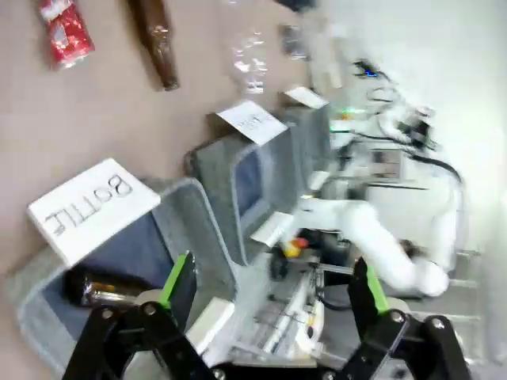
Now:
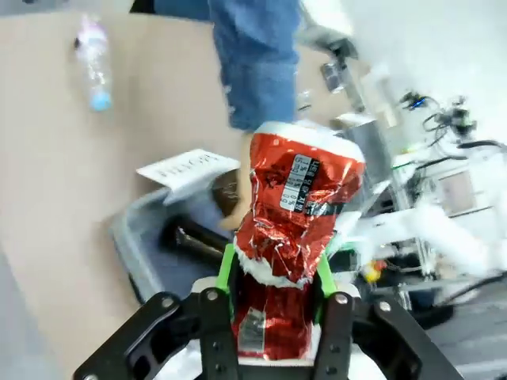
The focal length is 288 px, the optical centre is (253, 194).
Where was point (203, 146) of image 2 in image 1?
[117, 152]
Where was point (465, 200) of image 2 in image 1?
[392, 174]
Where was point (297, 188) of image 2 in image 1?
moved
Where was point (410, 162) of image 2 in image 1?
[348, 131]
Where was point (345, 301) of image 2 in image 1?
on the gripper
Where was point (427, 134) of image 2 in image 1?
[370, 102]
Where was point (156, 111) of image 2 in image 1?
[55, 108]
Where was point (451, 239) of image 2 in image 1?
[378, 245]
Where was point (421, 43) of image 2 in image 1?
[389, 12]
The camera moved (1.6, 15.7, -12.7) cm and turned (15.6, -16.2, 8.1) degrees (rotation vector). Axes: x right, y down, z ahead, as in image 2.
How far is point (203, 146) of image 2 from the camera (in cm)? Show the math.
In image 1: (117, 152)
Lens distortion: too large to triangulate
Depth ≈ 53.0 cm
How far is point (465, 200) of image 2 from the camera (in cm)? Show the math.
In image 1: (392, 174)
Lens distortion: too large to triangulate
Depth ≈ 232.2 cm
